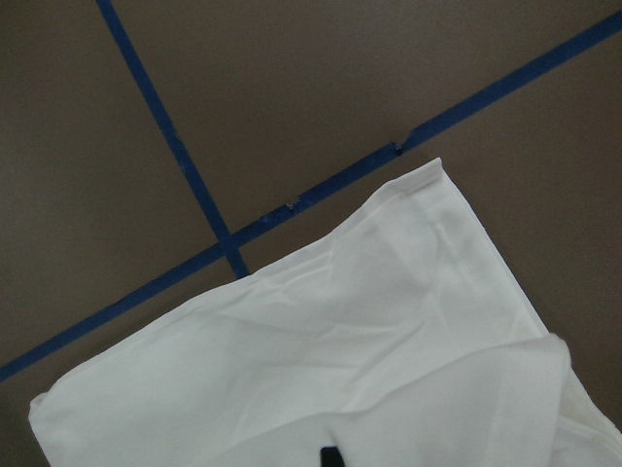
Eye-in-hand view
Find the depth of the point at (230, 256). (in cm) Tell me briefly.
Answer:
About 30 centimeters.
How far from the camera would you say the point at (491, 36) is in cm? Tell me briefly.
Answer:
Estimated at 26 centimeters.
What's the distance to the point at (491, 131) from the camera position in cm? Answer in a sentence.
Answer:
That's 26 centimeters.
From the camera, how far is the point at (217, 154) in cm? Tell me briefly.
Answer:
Around 30 centimeters.
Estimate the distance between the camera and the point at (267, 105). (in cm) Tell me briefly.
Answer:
Looks like 29 centimeters.
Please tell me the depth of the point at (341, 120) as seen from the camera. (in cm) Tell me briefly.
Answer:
Somewhere near 28 centimeters.
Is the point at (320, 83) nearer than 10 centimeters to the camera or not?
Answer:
No.
